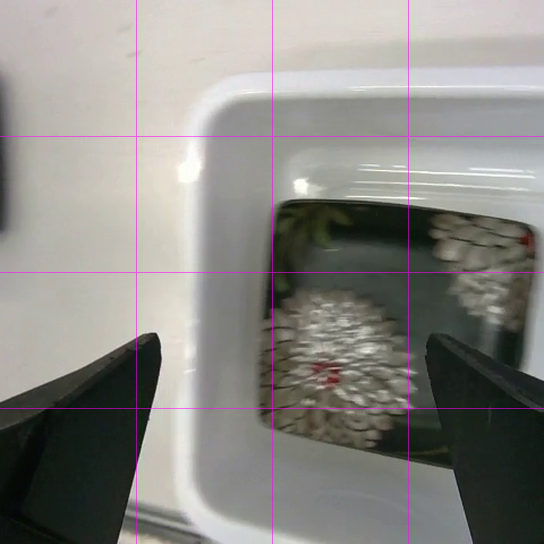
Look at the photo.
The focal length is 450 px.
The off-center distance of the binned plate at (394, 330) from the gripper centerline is 3.0 inches right.
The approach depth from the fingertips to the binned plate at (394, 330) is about 4.4 inches.
